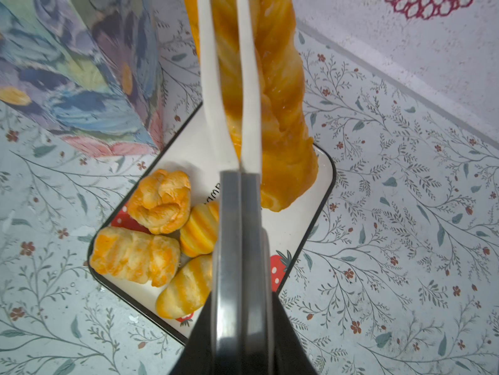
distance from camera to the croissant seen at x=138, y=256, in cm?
26.7 cm or so.
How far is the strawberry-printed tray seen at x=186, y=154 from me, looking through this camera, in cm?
About 35.1 cm from the camera.
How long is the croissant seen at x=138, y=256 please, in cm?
close to 10.9 cm
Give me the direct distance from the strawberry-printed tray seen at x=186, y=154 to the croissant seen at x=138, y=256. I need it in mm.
My estimate is 161 mm.
